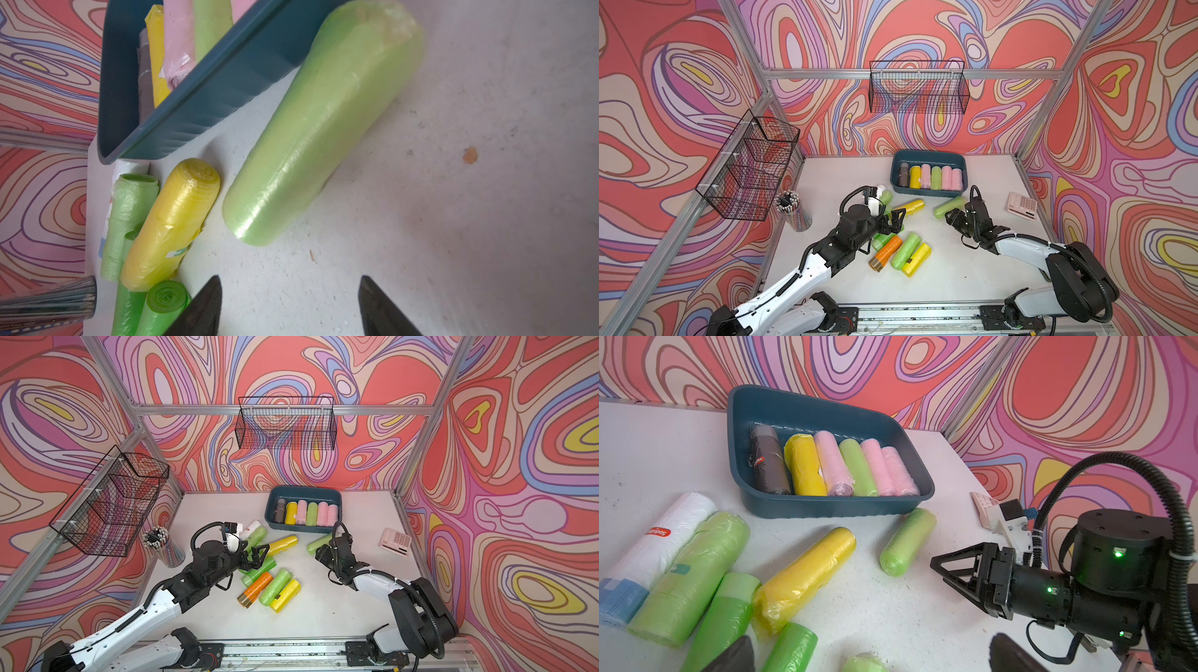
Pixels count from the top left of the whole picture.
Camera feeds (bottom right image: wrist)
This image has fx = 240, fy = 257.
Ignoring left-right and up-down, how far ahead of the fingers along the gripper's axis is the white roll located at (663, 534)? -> around 160 millimeters
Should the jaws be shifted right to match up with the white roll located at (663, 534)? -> no
